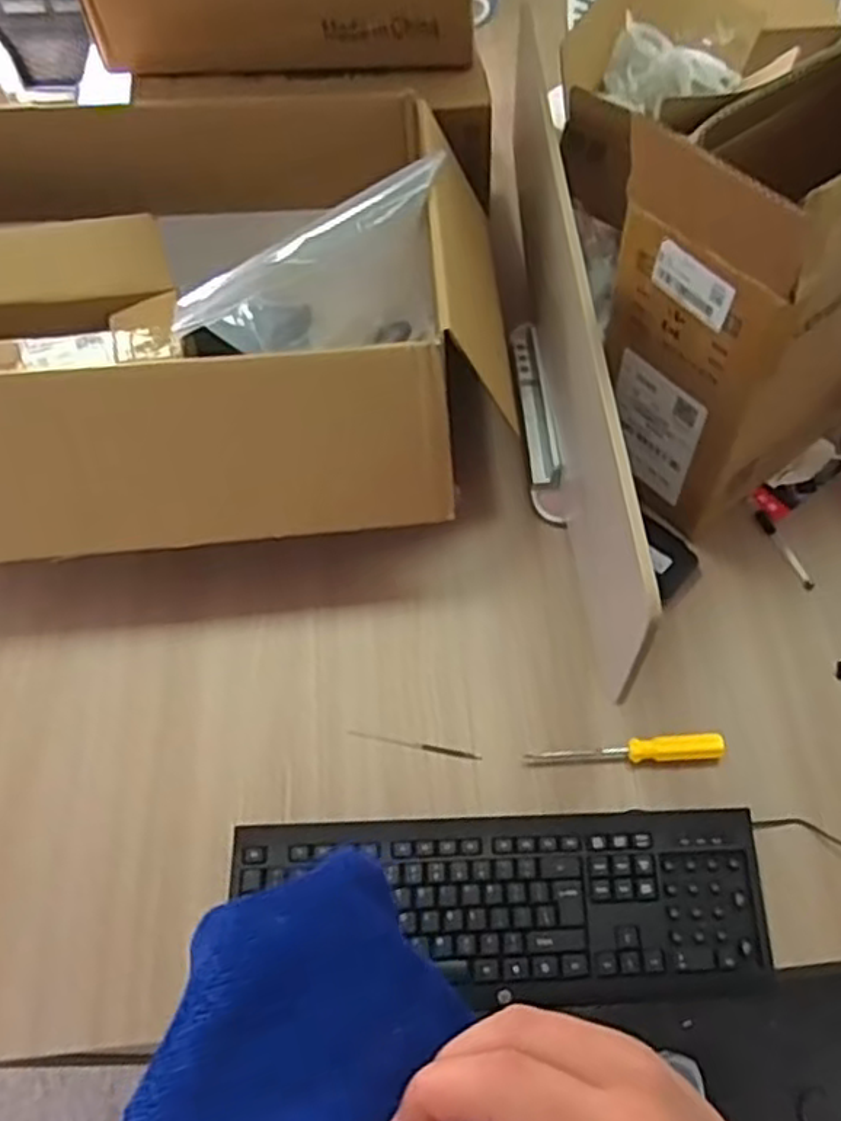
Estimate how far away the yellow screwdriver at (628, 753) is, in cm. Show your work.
Edge pixels: (524, 759), (727, 746)
Real span across the line of sight ≈ 18.9 cm
Span in pixels = √((727 - 524)² + (759 - 746)²) = 203 px
Focal length ≈ 840 px
Depth = focal length × real span / span in pixels = 840 × 18.9 / 203 = 78.2 cm
